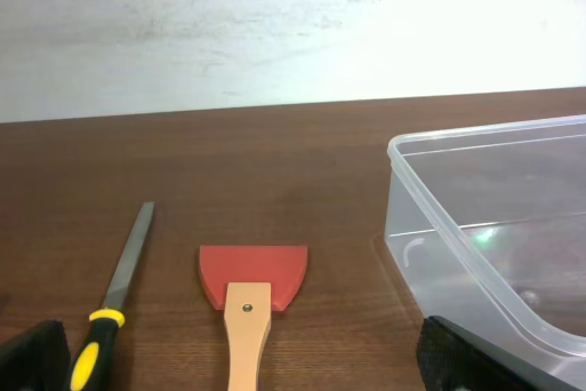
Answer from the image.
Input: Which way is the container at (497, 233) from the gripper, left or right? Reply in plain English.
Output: Right, as far as I can tell.
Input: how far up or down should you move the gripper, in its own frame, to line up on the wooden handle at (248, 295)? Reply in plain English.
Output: You'd move 12 centimetres down.
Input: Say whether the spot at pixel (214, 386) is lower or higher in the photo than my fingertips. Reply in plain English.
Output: In the photo, the spot at pixel (214, 386) appears lower than the fingertips.
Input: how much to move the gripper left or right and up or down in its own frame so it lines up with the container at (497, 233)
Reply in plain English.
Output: Shift 23 centimetres right and 10 centimetres down.
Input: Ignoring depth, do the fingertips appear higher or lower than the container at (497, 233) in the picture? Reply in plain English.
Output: In the picture, the fingertips appear lower than the container at (497, 233).
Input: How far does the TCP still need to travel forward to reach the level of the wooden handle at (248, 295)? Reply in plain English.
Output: Close to 16 centimetres.
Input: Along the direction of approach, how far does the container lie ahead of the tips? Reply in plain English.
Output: Roughly 22 centimetres ahead of the tips.
